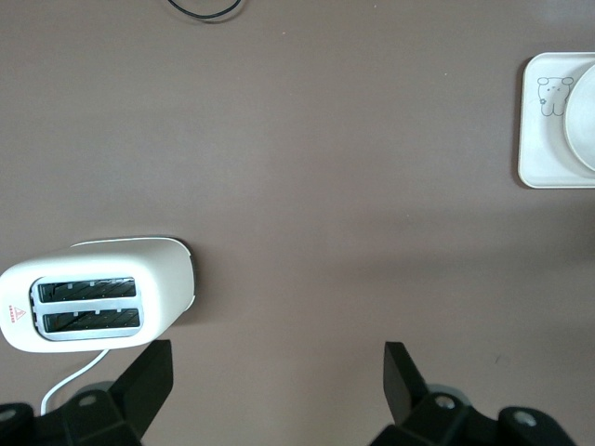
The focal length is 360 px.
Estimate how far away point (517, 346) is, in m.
0.643
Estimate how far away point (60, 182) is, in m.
0.596
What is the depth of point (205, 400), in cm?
63.9
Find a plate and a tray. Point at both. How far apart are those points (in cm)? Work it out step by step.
Plate: pixel (581, 121), depth ≈ 60.3 cm
Tray: pixel (539, 139), depth ≈ 60.3 cm
Difference across the image ≈ 7.7 cm
Depth difference = 60.3 - 60.3 = 0.0 cm
Distance = √(difference across the image² + depth difference²) = √(7.7² + 0.0²) = 7.7 cm
